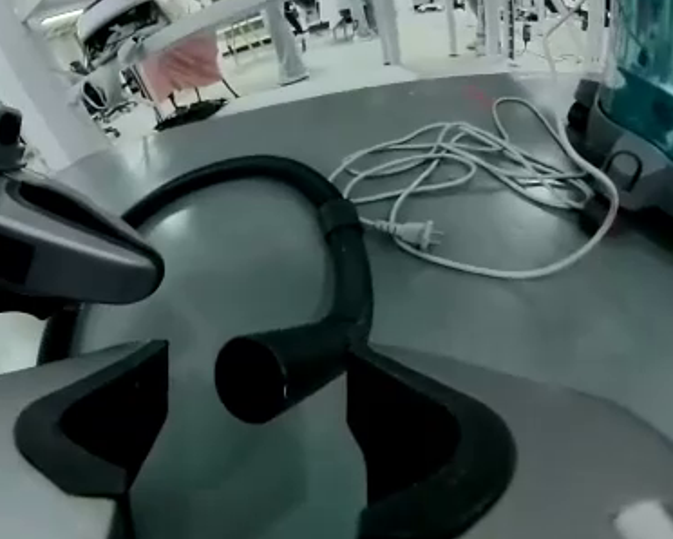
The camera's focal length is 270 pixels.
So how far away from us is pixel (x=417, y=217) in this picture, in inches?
14.1 inches

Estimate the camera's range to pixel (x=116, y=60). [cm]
53.2 centimeters

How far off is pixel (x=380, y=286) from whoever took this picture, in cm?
31.2 centimeters

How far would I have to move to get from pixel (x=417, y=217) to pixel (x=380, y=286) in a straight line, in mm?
110 millimeters

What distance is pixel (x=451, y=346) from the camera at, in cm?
26.4 centimeters

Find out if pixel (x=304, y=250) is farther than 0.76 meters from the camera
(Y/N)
N

